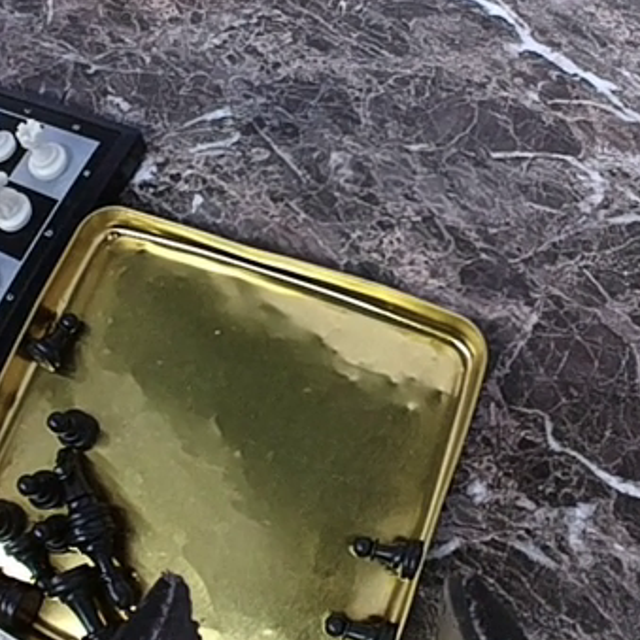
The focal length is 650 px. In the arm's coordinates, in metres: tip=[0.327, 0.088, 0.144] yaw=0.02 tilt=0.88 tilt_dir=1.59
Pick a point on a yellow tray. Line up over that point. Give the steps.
Yellow tray: pixel (284, 403)
Where the gripper would land: (318, 579)
Offset right in the image ≈ -0.014 m
Offset up in the image ≈ 0.067 m
Image right, in the arm's axes = (cos(yaw), sin(yaw)) = (cos(0.02), sin(0.02)) = (1.000, 0.020)
Image up, in the arm's axes = (-sin(yaw), cos(yaw)) = (-0.020, 1.000)
Move = offset right · image right + offset up · image up = -0.014 · (1.000, 0.020) + 0.067 · (-0.020, 1.000) = (-0.015, 0.067) m
Target = tip + move = (0.327, 0.088) + (-0.015, 0.067) = (0.312, 0.155) m
Length of the move = √((-0.015)² + 0.067²) = 0.069 m
Lined up already (within 0.02 m)? 0.069 ≥ 0.02, so no
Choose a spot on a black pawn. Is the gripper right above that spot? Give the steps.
Black pawn: pixel (376, 635)
Where the gripper would land: (318, 579)
Offset right in the image ≈ 0.019 m
Offset up in the image ≈ -0.019 m
Image right, in the arm's axes = (cos(yaw), sin(yaw)) = (cos(0.02), sin(0.02)) = (1.000, 0.020)
Image up, in the arm's axes = (-sin(yaw), cos(yaw)) = (-0.020, 1.000)
Move = offset right · image right + offset up · image up = 0.019 · (1.000, 0.020) + (-0.019) · (-0.020, 1.000) = (0.019, -0.019) m
Target = tip + move = (0.327, 0.088) + (0.019, -0.019) = (0.346, 0.069) m
Length of the move = √(0.019² + (-0.019)²) = 0.027 m
Lined up (within 0.02 m)? 0.027 ≥ 0.02, so no
